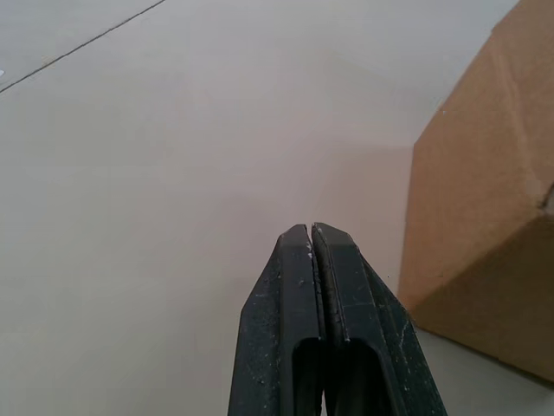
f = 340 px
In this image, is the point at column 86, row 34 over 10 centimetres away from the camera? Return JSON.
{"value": true}

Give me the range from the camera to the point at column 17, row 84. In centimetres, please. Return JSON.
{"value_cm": 14.9}

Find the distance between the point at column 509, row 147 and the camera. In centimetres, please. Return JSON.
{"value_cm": 7.9}

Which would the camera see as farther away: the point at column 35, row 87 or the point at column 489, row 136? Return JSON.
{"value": "point at column 35, row 87"}

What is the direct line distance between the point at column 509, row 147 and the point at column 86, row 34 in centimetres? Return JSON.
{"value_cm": 19.9}

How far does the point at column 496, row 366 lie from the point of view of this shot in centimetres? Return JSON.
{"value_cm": 10.5}

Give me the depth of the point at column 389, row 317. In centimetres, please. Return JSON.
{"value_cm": 6.2}

